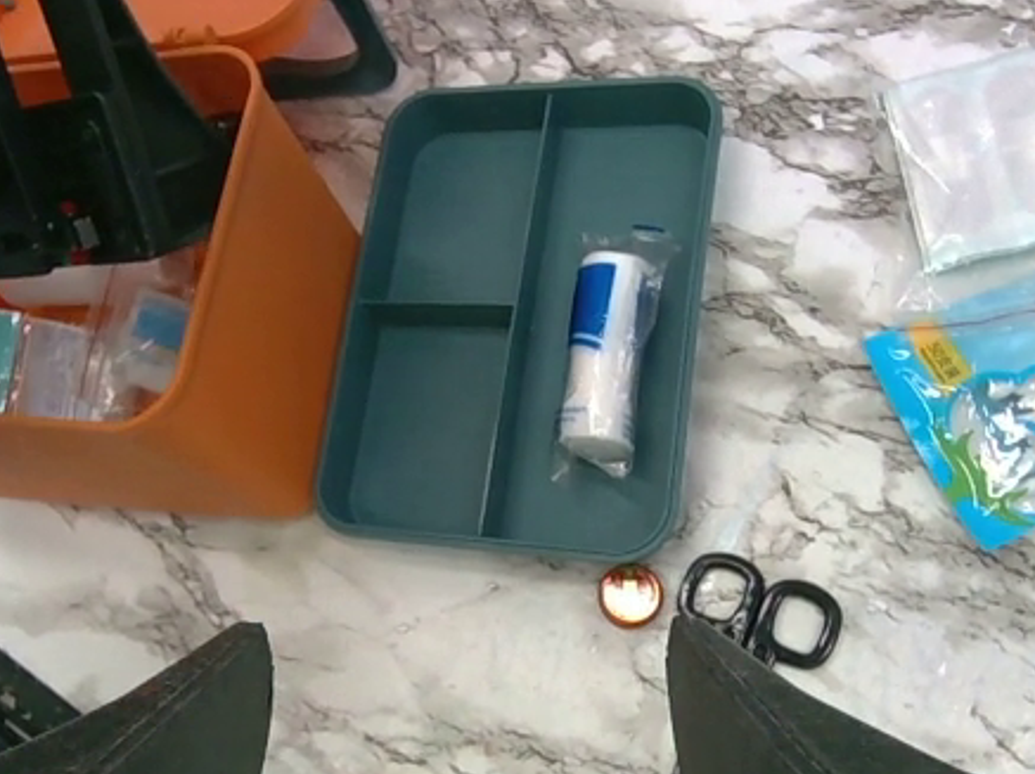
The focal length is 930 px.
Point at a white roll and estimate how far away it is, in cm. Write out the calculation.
Pixel: (616, 278)
Opposite edges: (592, 461), (617, 252)
Size in the image = sqrt((617 - 592)^2 + (461 - 252)^2) = 210 px
Physical size ≈ 8.8 cm
Depth = focal length * physical size / size in the image = 930 * 8.8 / 210 = 39.0 cm
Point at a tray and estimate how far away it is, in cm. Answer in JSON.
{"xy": [493, 178], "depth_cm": 44.6}
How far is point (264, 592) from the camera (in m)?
0.43
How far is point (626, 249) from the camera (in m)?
0.39
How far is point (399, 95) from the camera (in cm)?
47.4
